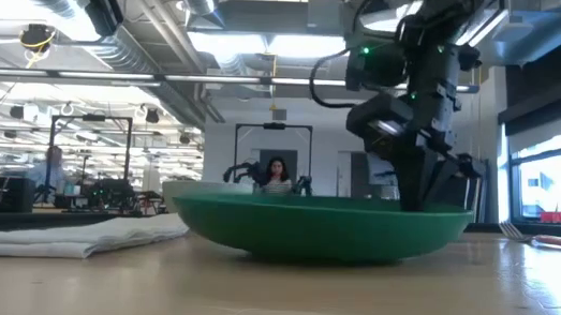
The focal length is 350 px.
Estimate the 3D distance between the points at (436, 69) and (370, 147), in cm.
11.9
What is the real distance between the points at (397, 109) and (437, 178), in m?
0.09
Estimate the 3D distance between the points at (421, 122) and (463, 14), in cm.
13.7
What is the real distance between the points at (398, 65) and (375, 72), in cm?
2.6
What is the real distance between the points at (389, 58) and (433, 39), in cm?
7.1
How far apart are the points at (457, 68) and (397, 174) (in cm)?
14.4
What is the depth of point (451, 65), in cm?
39.8
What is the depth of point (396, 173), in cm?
39.1
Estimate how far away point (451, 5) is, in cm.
38.9
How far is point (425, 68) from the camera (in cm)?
40.0
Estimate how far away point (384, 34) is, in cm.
43.0
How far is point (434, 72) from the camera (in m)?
0.39
